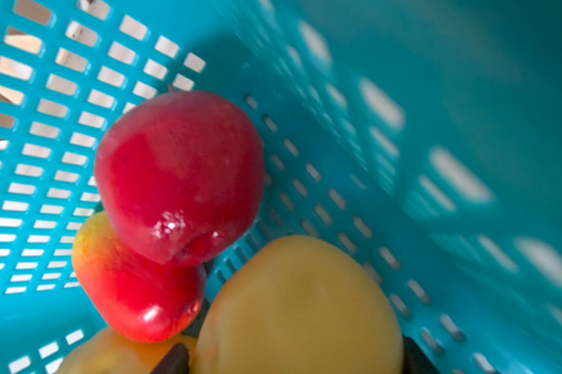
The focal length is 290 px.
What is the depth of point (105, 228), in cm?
13.1
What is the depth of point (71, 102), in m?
0.119
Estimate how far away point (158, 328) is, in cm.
12.8
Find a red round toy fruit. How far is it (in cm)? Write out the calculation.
Position in the image: (145, 296)
Edge pixels: (72, 251), (193, 319)
Size in the image = √((193 - 72)² + (319 - 251)²) = 139 px
Real size ≈ 6.5 cm
Depth = focal length × real size / size in the image = 290 × 6.5 / 139 = 13.6 cm
